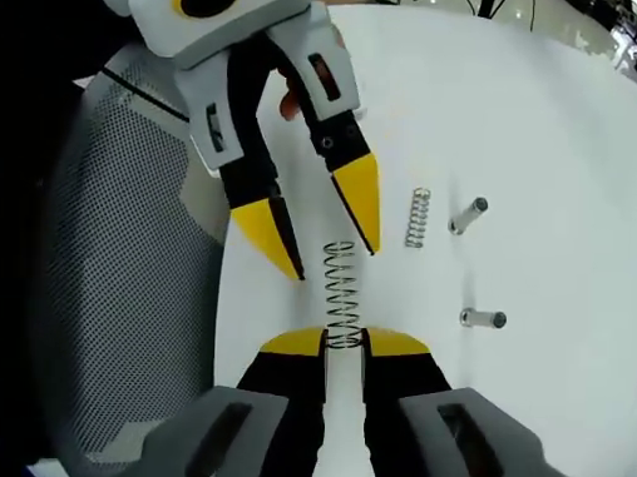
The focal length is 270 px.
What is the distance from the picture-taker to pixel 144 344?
191mm

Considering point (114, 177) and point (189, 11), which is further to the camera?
point (114, 177)

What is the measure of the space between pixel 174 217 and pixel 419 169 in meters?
0.239

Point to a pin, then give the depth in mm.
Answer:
(469, 213), 173 mm

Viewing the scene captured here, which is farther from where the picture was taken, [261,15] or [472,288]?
[472,288]

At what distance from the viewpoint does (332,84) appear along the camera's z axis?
10.8 centimetres

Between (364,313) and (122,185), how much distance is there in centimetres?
23.1

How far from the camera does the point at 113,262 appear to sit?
0.173 metres

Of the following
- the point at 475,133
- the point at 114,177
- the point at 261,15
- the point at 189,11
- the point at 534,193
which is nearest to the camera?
the point at 189,11

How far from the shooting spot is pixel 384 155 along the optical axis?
244 millimetres

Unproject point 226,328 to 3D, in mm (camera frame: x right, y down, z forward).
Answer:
(-85, 83, 224)

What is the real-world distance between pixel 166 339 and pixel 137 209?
12.3cm

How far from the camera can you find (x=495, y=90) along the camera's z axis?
24.4cm

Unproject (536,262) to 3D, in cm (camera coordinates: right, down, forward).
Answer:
(20.6, 2.8, 19.1)

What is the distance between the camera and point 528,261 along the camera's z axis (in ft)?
0.634

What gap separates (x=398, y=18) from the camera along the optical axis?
0.304 meters

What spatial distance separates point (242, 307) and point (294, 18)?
0.220m

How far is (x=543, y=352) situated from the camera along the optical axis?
6.57 inches

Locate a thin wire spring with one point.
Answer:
(342, 278)
